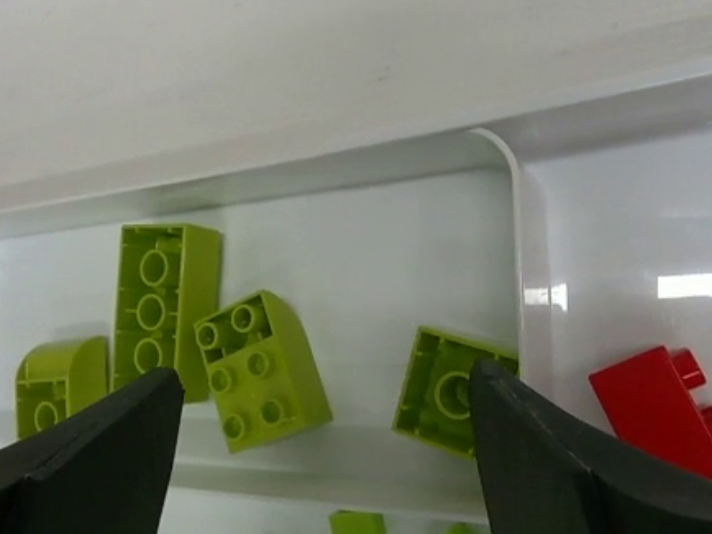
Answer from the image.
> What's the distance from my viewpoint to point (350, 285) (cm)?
~22.2cm
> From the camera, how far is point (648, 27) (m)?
~0.193m
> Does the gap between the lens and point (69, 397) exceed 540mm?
No
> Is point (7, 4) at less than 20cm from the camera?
No
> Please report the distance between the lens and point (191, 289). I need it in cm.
~22.7cm
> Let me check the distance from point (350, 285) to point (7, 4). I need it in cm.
~24.4cm
